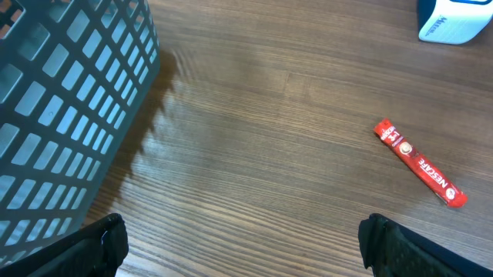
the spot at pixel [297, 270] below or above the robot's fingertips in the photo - below
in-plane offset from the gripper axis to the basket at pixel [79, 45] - left by 14.8 centimeters and up by 5.1 centimeters
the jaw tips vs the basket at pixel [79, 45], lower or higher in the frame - lower
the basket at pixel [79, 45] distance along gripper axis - 16.2 centimeters
